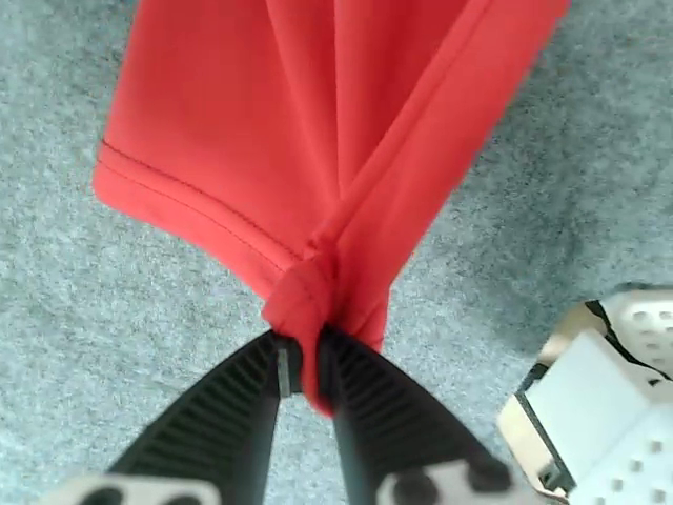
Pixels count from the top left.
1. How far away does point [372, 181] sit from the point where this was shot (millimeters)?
152 millimeters, roughly.
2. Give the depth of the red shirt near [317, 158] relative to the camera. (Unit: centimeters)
Estimated at 17.1 centimeters.
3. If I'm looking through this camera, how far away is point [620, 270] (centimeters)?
Roughly 20.0 centimeters.
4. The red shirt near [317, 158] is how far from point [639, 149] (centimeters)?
I'd say 12.6 centimeters.
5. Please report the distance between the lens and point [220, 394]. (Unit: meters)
Point [220, 394] sits about 0.100 meters away.
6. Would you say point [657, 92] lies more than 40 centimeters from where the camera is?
no
